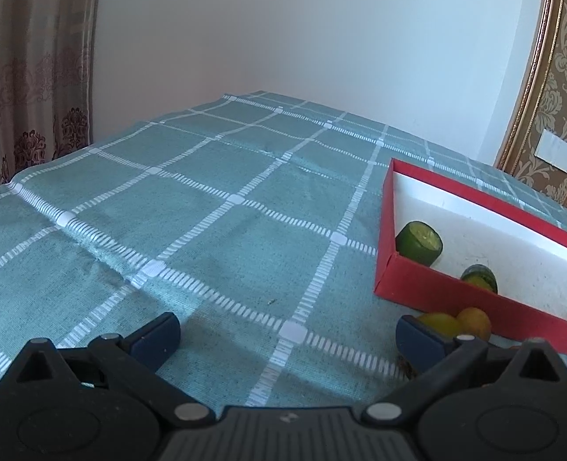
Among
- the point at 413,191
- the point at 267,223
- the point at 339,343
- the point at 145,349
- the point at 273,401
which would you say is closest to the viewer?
the point at 145,349

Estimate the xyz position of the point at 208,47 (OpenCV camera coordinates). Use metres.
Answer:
(-0.205, -0.494, 0.776)

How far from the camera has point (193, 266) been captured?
19.6 centimetres

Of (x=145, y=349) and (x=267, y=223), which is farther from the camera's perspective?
(x=267, y=223)

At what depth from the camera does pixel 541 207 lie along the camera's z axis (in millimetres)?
480

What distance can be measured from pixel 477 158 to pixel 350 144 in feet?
2.076

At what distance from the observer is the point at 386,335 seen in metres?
0.178

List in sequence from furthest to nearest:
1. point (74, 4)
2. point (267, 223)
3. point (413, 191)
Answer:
point (74, 4) > point (413, 191) > point (267, 223)

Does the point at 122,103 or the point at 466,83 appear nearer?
the point at 466,83

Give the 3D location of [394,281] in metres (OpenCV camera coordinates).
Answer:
(0.068, 0.031, 0.192)

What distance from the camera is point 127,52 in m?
0.778

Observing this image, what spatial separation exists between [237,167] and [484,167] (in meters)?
0.525

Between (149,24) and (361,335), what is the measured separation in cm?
94.8

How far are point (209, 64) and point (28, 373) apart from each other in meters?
0.893

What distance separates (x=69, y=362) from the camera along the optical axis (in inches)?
3.17

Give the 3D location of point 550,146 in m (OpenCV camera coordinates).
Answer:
(0.796, -0.256, 0.720)

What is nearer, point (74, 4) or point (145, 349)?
point (145, 349)

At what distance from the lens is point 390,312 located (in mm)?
195

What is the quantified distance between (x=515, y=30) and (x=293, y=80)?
0.690 meters

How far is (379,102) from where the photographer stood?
822 mm

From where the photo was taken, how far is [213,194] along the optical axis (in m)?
0.274

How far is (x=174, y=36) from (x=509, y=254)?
2.980 feet

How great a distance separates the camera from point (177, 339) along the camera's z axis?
14.0 cm
